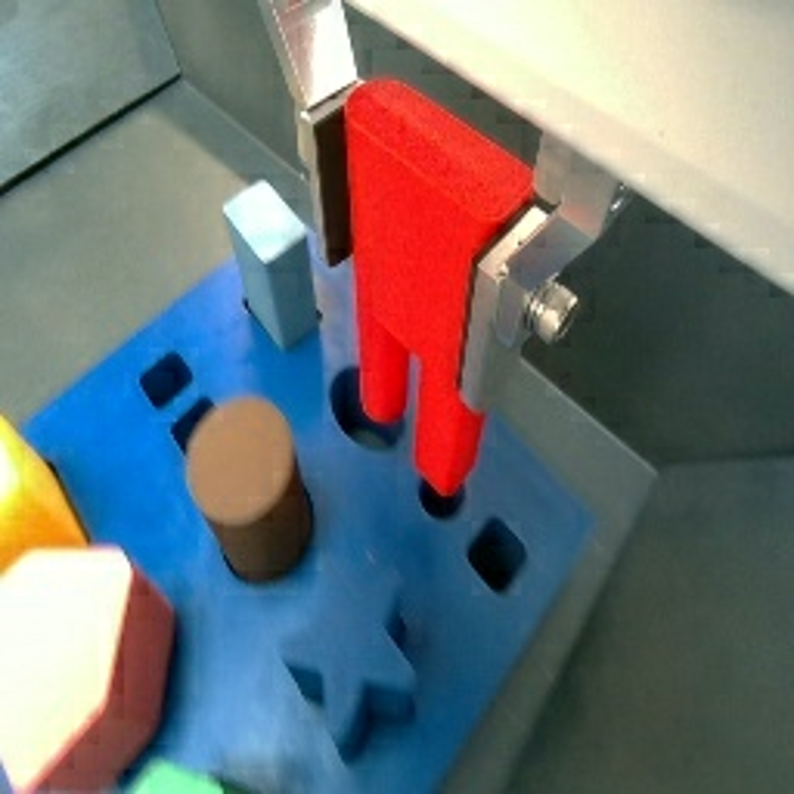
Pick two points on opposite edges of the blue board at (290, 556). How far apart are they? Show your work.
Physical size ~ 22.9 cm
Opposite edges: (102, 364), (467, 736)
Apparent size = sqrt((467 - 102)**2 + (736 - 364)**2) = 521 px
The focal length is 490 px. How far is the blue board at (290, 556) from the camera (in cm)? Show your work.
Distance = focal length * physical size / apparent size = 490 * 22.9 / 521 = 21.5 cm
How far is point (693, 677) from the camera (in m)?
0.195
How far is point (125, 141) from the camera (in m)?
0.429
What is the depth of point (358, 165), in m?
0.130
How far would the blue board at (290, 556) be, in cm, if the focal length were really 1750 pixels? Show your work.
Distance = focal length * physical size / apparent size = 1750 * 22.9 / 521 = 76.9 cm
